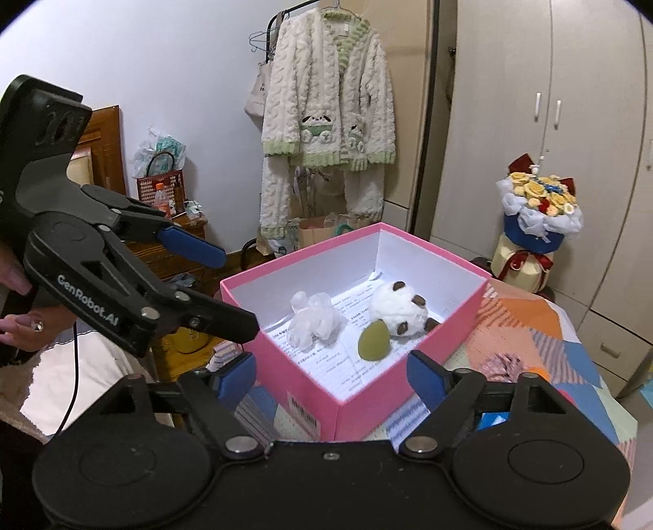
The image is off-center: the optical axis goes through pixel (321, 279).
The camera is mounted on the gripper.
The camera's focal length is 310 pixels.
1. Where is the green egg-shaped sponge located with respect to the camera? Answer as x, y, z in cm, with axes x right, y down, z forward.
(5.6, 6.2, 37.3)
